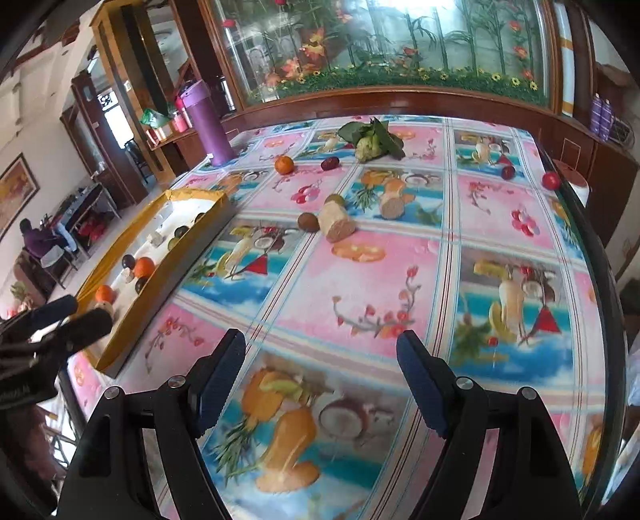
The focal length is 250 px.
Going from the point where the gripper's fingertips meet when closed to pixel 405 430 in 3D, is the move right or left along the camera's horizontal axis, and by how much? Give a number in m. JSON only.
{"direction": "right", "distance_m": 0.055}

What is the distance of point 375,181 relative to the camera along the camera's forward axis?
0.317m

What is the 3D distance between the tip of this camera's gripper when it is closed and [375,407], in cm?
7.0

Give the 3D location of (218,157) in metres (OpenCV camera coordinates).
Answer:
(-0.241, -0.264, 0.517)

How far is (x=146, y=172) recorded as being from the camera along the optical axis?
3526 millimetres

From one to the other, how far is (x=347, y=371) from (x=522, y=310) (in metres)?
0.158

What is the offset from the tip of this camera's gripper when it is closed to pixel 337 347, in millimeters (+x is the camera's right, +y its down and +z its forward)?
(13, 25, 50)

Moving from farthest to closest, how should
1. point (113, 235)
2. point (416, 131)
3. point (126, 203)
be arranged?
1. point (126, 203)
2. point (113, 235)
3. point (416, 131)

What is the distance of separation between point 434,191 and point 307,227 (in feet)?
0.558

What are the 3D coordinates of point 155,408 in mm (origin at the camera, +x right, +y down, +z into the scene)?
(-52, 45, 56)

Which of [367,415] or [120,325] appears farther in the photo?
[120,325]

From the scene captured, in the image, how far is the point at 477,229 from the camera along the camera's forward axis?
0.728ft

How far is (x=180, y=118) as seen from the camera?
1.410m

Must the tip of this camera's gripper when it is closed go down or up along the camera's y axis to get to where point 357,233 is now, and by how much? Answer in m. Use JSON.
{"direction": "up", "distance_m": 0.072}

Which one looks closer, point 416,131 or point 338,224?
point 338,224

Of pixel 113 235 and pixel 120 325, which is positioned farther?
pixel 113 235

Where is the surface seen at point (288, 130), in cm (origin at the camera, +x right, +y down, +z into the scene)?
(-7.3, -33.3, 53.1)

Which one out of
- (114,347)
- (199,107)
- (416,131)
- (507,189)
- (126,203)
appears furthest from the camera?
(126,203)

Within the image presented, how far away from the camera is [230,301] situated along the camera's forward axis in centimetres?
23.4

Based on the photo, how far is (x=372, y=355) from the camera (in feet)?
0.553

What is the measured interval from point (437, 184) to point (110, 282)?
53.7cm

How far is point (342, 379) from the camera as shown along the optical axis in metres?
0.162

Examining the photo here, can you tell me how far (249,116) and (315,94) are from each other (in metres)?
0.473

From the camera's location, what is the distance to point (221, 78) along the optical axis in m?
1.180

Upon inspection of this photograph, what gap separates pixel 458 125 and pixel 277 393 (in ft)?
1.667

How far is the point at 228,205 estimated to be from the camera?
321mm

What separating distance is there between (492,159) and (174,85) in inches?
95.13
